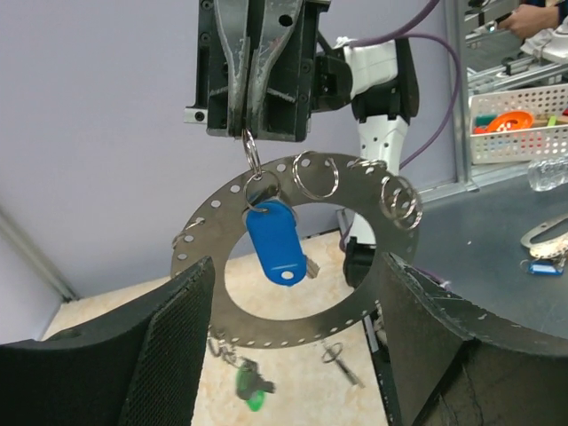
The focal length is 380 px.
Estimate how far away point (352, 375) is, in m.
0.557
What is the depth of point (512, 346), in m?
0.065
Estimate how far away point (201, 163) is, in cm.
81.5
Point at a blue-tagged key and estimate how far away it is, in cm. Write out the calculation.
Pixel: (269, 224)
Edge pixels: (256, 251), (298, 236)
Apparent size = sqrt((298 - 256)**2 + (251 - 236)**2) = 45 px
Actual size ~ 2.1 cm
Distance from the camera = focal length * actual size / apparent size = 380 * 2.1 / 45 = 17.7 cm
